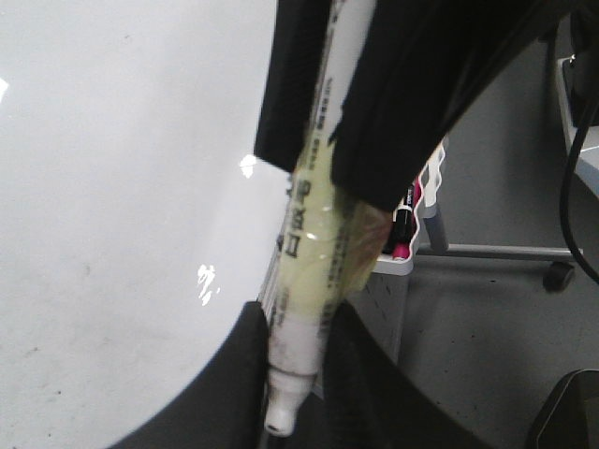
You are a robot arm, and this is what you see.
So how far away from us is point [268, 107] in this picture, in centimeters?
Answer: Depth: 11 centimeters.
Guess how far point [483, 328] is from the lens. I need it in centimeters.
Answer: It's 106 centimeters away.
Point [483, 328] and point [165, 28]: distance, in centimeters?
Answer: Somewhere around 98 centimeters.
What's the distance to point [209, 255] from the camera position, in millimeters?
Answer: I'd say 273 millimeters.
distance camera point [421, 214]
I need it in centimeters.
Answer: Its depth is about 48 centimeters.
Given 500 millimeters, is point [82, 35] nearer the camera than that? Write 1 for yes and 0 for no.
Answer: 1
